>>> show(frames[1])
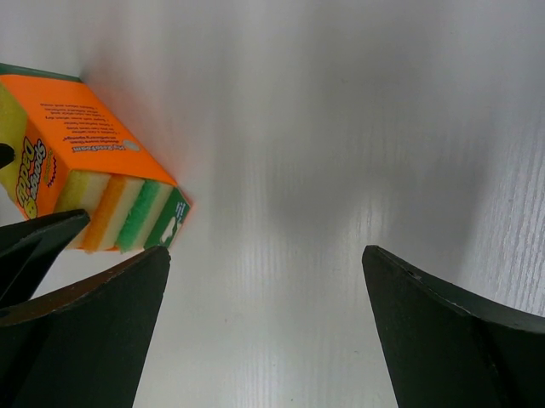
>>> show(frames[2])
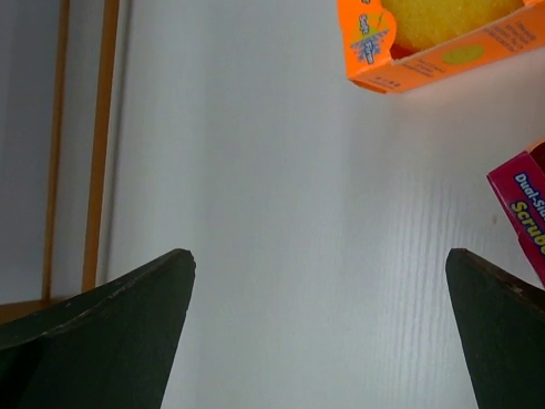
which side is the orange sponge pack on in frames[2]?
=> Right
